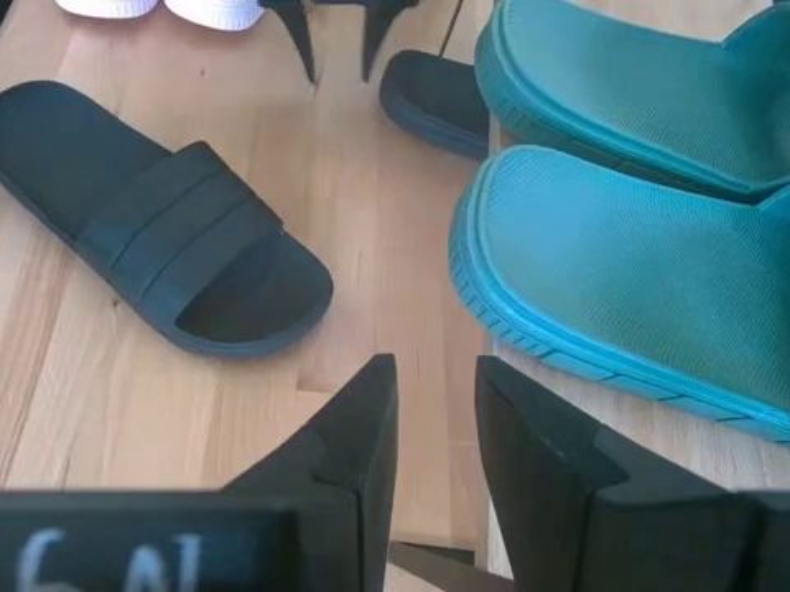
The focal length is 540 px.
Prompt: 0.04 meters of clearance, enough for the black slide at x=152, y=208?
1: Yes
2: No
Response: 2

